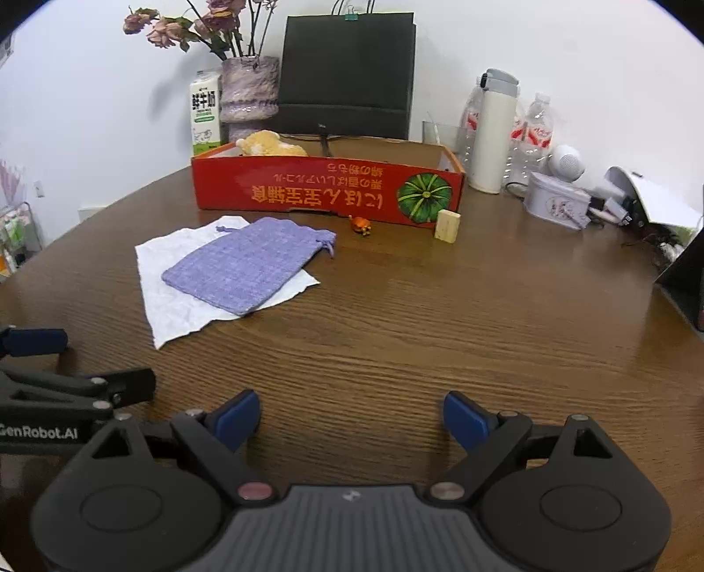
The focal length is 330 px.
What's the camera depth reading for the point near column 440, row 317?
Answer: The distance between the camera and the point near column 440, row 317 comes out to 22.4cm.
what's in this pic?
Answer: A dark wooden table with a purple drawstring pouch on a white cloth, a red box and various items along the wall, seen past a black gripper with blue tips.
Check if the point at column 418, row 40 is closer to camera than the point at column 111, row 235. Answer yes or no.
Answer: no
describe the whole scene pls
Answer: A brown wood-grain table stands against a white wall, with a black gripper with blue-tipped fingers in the foreground. A purple fabric pouch lies on a white cloth on the left, and a red box with a green round design sits behind it, with a small wooden block and a small orange-red object in front. Further back are dried flowers in a vase, a carton, a black paper bag, a white flask, plastic bottles and some clutter on the right.
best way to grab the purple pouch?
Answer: Pinch a fold of the fabric and lift gently.
